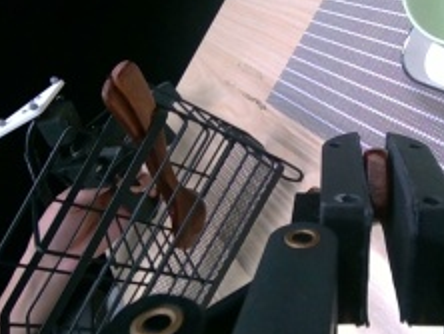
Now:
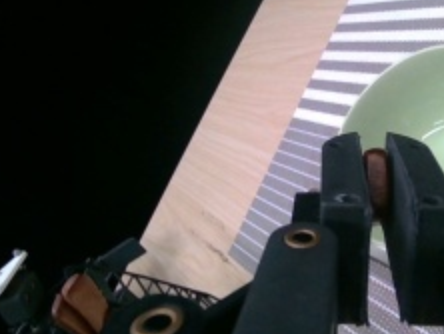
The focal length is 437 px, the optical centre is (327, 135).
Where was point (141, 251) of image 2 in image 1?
[176, 97]
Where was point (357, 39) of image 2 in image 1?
out of view
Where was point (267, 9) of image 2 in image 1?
out of view
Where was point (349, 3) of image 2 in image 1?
out of view
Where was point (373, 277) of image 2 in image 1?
[427, 114]
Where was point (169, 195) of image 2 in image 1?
[202, 50]
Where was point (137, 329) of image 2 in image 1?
on the gripper
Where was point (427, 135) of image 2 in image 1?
out of view
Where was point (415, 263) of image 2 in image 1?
on the gripper
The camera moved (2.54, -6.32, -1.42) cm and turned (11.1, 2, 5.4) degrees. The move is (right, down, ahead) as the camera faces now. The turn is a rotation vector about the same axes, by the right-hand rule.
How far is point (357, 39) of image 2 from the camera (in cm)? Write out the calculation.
Match in image 1: out of view, so can't triangulate
Estimated depth ≈ 43.4 cm
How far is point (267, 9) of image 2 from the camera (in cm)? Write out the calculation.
Match in image 1: out of view, so can't triangulate
Estimated depth ≈ 61.0 cm
